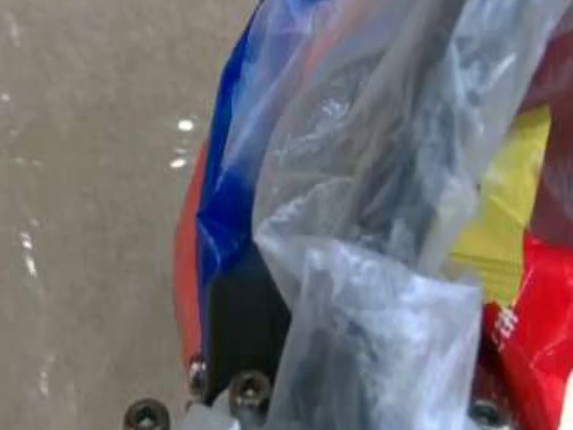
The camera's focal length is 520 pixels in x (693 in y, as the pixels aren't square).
**Question:** Looking at this photo, what's the depth of the surface at <127, 55>?
**Answer:** The surface at <127, 55> sits about 45.0 cm away.

**Question:** Give the range difference of the surface at <49, 218> relative to the surface at <497, 309>.
**Answer:** Close to 26.6 cm.

**Question:** Estimate the camera's range to the surface at <138, 120>.
**Answer:** 45.1 cm from the camera.

**Question:** How far away from the viewer does the surface at <0, 142> sit?
**Answer:** Depth: 40.6 cm.

**Question:** What's the distance from my viewpoint to the surface at <120, 11>?
**Answer:** 45.0 cm from the camera.

**Question:** How far is the surface at <6, 91> from me, looking through this camera?
**Answer:** Close to 41.2 cm.

**Question:** Straight-line distance, the surface at <6, 91> to the surface at <49, 218>?
**Answer:** They're about 8.6 cm apart.

